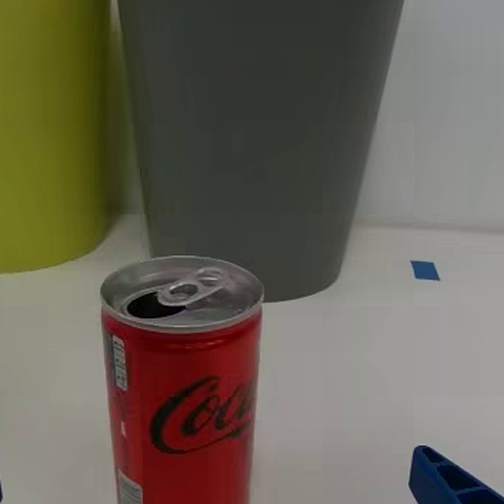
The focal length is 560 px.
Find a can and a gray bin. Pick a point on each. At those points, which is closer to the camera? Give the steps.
Can: pixel (183, 354), depth ≈ 16.1 cm
Gray bin: pixel (257, 87), depth ≈ 32.7 cm
Comparison: 16.1 < 32.7
Answer: can
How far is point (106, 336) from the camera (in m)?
0.173
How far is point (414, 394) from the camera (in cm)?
30.6
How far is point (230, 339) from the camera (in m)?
0.164
